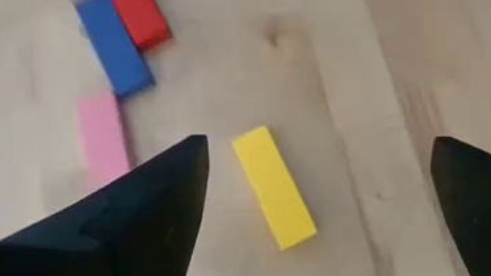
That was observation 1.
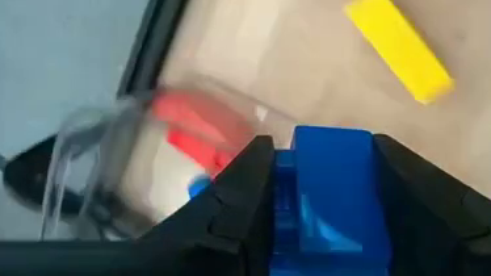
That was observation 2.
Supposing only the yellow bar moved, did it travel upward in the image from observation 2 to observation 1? no
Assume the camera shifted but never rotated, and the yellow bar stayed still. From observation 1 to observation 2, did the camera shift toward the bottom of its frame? yes
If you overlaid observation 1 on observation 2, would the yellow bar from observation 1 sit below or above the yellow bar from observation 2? below
